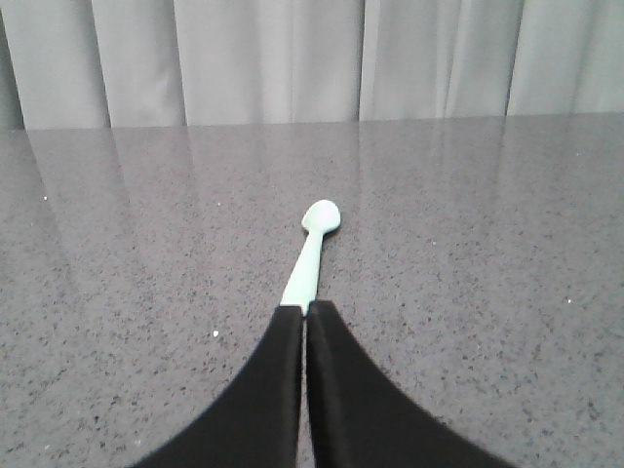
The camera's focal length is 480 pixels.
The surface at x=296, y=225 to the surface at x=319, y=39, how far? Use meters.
0.392
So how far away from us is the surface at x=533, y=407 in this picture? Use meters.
0.236
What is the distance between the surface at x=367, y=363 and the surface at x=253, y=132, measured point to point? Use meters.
0.645
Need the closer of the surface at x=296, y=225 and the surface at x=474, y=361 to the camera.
surface at x=474, y=361
